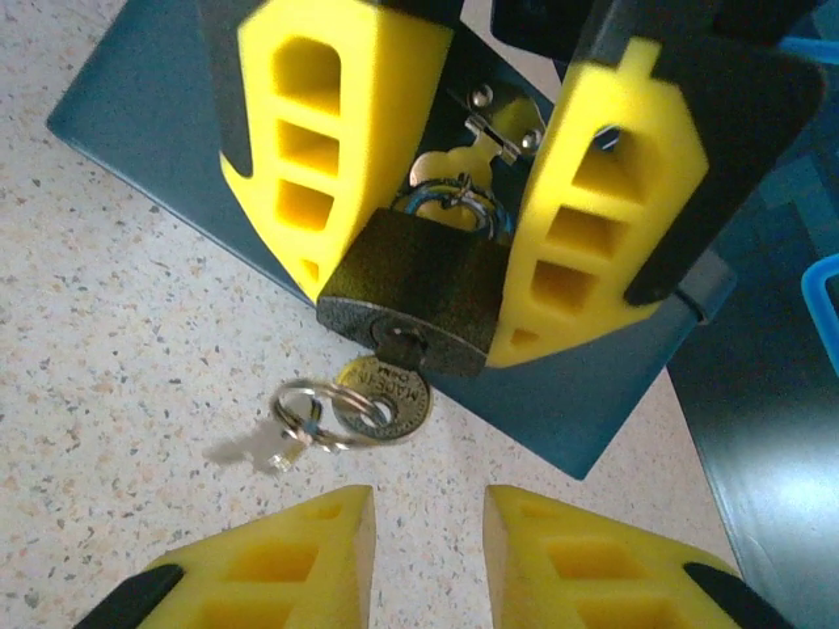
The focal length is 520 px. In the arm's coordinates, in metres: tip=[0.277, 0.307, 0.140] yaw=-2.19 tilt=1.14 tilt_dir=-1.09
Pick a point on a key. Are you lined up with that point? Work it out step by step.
Key: at (391, 397)
Where the gripper would land if lowered vertically: (165, 546)
Offset right in the picture: about -0.005 m, after correcting for the viewing angle (in raw pixels, the point is right of the landing spot)
Offset up in the picture: about 0.021 m
Picture right, in the arm's axes = (cos(yaw), sin(yaw)) = (cos(-2.19), sin(-2.19)) = (-0.580, -0.814)
Picture up, in the arm's axes = (-sin(yaw), cos(yaw)) = (0.814, -0.580)
Move = offset right * picture right + offset up * picture up = -0.005 * (-0.580, -0.814) + 0.021 * (0.814, -0.580) = (0.020, -0.008) m
New position = tip + move = (0.277, 0.307) + (0.020, -0.008) = (0.297, 0.299) m
Distance to move = sqrt(0.020^2 + (-0.008)^2) = 0.022 m
Lined up (within 0.02 m)? 0.022 >= 0.02, so no
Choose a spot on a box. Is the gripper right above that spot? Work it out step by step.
Box: at (144, 105)
Where the gripper would land if lowered vertically: (165, 546)
Offset right in the picture: about -0.059 m
Offset up in the picture: about 0.084 m
Picture right, in the arm's axes = (cos(yaw), sin(yaw)) = (cos(-2.19), sin(-2.19)) = (-0.580, -0.814)
Picture up, in the arm's axes = (-sin(yaw), cos(yaw)) = (0.814, -0.580)
Move = offset right * picture right + offset up * picture up = -0.059 * (-0.580, -0.814) + 0.084 * (0.814, -0.580) = (0.103, -0.001) m
New position = tip + move = (0.277, 0.307) + (0.103, -0.001) = (0.380, 0.306) m
Distance to move = sqrt(0.103^2 + (-0.001)^2) = 0.103 m
Lined up (within 0.02 m)? 0.103 >= 0.02, so no
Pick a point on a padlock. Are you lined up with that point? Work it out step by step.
Padlock: at (413, 304)
Where the gripper would land if lowered vertically: (165, 546)
Offset right in the picture: about -0.019 m, after correcting for the viewing angle (in raw pixels, the point is right of the landing spot)
Offset up in the picture: about 0.028 m
Picture right, in the arm's axes = (cos(yaw), sin(yaw)) = (cos(-2.19), sin(-2.19)) = (-0.580, -0.814)
Picture up, in the arm's axes = (-sin(yaw), cos(yaw)) = (0.814, -0.580)
Move = offset right * picture right + offset up * picture up = -0.019 * (-0.580, -0.814) + 0.028 * (0.814, -0.580) = (0.034, -0.001) m
New position = tip + move = (0.277, 0.307) + (0.034, -0.001) = (0.311, 0.306) m
Distance to move = sqrt(0.034^2 + (-0.001)^2) = 0.034 m
Lined up (within 0.02 m)? 0.034 >= 0.02, so no
